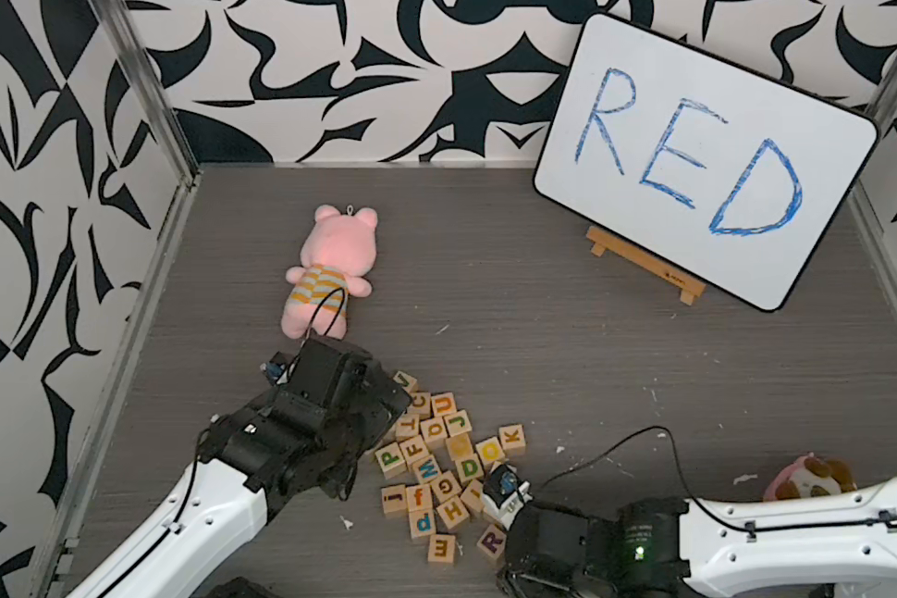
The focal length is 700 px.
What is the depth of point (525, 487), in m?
0.72
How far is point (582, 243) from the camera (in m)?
1.09
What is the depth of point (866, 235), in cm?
118.7
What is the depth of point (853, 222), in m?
1.19
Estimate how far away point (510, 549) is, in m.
0.61
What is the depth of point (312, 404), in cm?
61.7
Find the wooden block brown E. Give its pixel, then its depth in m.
(441, 548), 0.810 m
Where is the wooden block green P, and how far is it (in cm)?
(390, 459), 87.4 cm
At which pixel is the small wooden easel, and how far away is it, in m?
(691, 286), 1.019 m
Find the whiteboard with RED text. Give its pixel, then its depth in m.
(735, 177), 0.951 m
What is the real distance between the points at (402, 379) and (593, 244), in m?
0.37
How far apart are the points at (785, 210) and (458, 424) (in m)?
0.52
